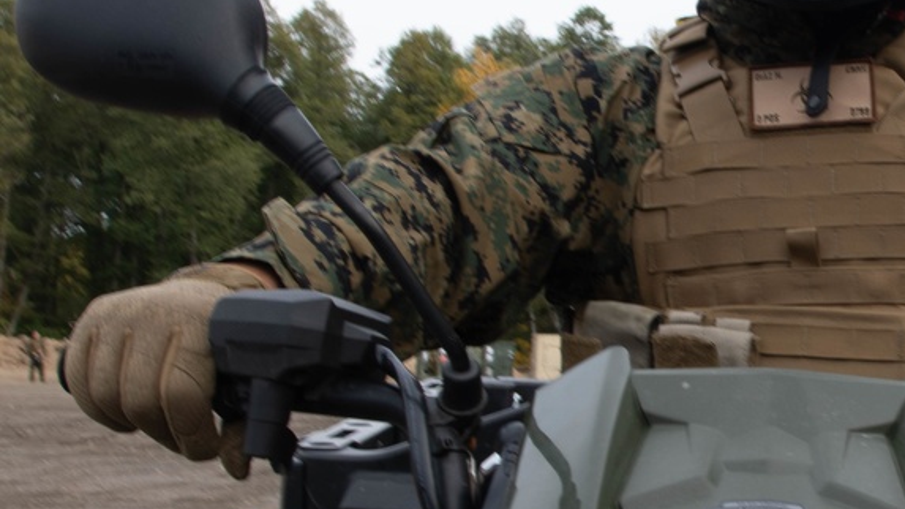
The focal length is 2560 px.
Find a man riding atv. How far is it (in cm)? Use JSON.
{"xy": [848, 274], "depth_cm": 201.5}
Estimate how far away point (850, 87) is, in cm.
204.0
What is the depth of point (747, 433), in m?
1.293
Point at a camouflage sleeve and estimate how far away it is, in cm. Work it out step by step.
Location: (473, 198)
Edge pixels: (302, 288), (638, 108)
Size in pixels = sqrt((638 - 302)^2 + (288 - 108)^2) = 381 px
True size ≈ 30.5 cm
Depth = focal length * true size / size in pixels = 2560 * 30.5 / 381 = 204.9 cm
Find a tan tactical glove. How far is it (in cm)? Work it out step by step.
Location: (160, 361)
Edge pixels: (155, 283), (165, 444)
Size in pixels = sqrt((165 - 155)^2 + (444 - 283)^2) = 161 px
True size ≈ 9.4 cm
Depth = focal length * true size / size in pixels = 2560 * 9.4 / 161 = 149.5 cm
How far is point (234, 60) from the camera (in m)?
1.449
